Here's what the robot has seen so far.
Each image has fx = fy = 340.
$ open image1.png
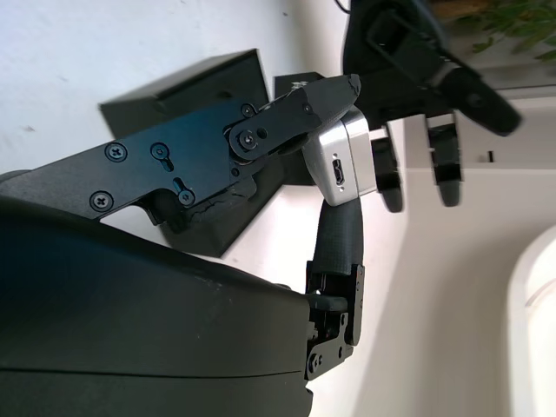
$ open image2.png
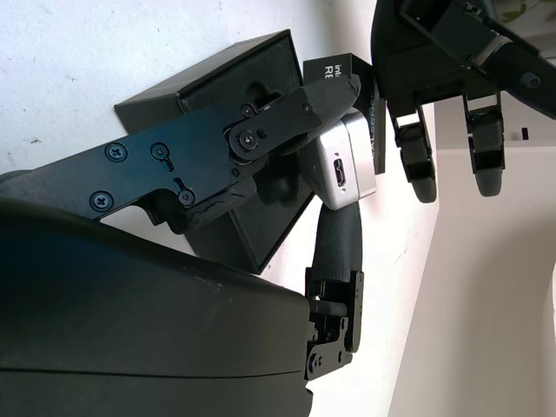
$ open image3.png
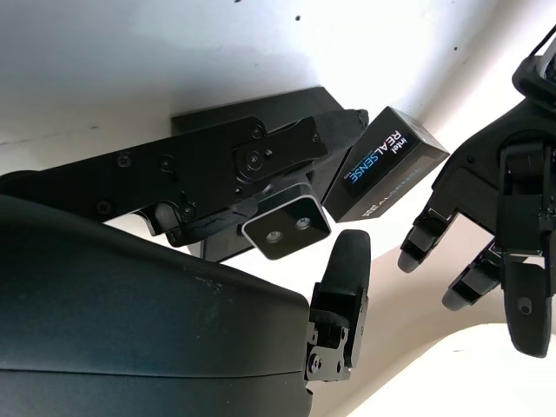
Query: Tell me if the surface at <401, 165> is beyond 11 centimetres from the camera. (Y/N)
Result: Y
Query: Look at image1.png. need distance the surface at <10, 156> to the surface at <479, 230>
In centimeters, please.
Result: 103.1
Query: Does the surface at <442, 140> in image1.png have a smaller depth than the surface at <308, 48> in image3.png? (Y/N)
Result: N
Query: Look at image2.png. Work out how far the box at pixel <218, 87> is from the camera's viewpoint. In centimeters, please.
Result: 13.5
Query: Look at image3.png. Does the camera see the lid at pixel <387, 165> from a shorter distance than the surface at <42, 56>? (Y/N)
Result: N
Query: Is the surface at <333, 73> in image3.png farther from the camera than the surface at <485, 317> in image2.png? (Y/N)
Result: N
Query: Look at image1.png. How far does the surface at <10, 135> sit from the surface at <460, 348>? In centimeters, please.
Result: 89.5
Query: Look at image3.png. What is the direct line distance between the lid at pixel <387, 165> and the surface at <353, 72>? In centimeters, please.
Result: 8.4
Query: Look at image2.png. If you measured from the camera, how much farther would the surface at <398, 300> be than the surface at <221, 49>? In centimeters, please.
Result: 39.6
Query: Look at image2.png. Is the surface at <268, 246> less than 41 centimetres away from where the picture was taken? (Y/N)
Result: Y
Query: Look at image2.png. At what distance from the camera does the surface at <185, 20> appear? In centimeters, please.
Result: 16.8
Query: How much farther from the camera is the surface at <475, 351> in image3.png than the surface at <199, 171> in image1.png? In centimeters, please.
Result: 82.0
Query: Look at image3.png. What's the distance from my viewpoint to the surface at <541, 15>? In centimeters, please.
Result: 29.1
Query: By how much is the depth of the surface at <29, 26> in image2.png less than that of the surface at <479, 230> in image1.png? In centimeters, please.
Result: 82.1
